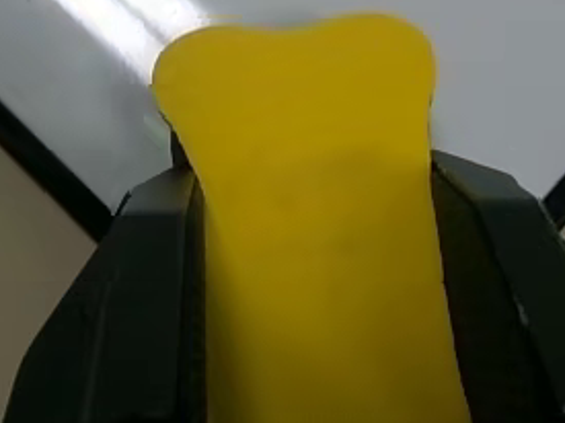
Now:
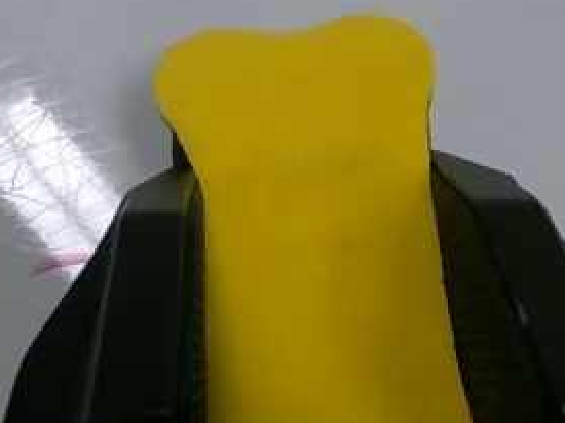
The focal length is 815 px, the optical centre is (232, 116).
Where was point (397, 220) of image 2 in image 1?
moved
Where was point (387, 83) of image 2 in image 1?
moved
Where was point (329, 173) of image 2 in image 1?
moved
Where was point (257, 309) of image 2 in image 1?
moved
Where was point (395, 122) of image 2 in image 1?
moved
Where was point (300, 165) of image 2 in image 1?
moved
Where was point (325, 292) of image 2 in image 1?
moved
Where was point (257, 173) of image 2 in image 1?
moved
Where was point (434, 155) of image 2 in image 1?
on the gripper
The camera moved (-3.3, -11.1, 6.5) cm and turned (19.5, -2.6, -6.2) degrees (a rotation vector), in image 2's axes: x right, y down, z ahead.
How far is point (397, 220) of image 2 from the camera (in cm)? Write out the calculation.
Same point in image 1: it moved, so can't triangulate
Depth by eye: about 9.1 cm
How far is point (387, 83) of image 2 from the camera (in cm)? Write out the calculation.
Same point in image 1: it moved, so can't triangulate
Depth by eye: about 10.1 cm
